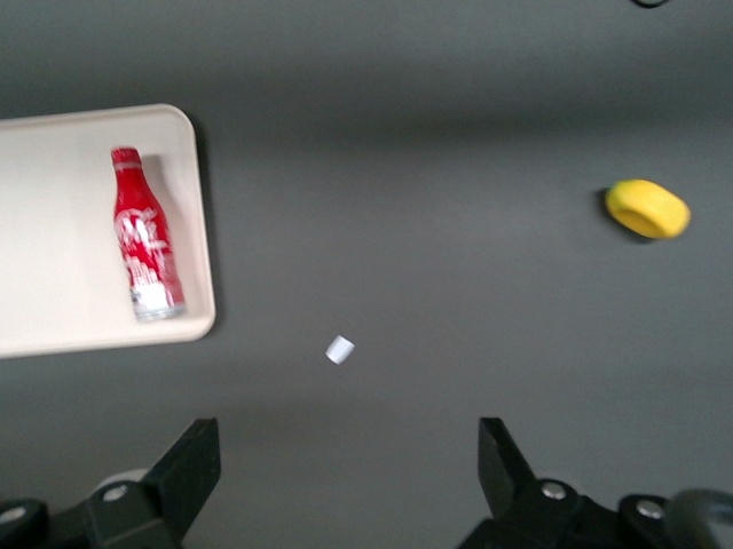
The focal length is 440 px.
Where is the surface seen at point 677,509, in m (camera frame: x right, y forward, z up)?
(0.065, 0.093, -0.050)

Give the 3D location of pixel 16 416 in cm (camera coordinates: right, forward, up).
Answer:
(-42.8, 52.6, -17.1)

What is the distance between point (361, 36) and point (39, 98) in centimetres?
38.1

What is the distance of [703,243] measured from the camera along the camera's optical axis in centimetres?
50.7

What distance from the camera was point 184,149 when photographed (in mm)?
509

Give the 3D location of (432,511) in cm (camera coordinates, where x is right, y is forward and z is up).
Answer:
(7.2, 52.5, -28.4)

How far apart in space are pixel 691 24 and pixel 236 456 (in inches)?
28.59

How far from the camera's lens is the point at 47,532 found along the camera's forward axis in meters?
0.092

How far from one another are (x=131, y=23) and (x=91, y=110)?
0.110m

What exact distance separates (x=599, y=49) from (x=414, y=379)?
0.435 m

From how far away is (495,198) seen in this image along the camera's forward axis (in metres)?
0.507

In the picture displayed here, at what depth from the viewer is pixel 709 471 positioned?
1.706 feet

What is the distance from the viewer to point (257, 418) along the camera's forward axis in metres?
0.522

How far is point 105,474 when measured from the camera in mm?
528

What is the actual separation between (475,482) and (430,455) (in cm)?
6.4

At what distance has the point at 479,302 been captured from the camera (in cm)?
51.3

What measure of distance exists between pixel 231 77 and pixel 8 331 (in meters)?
0.401

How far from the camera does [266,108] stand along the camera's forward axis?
50.6 centimetres
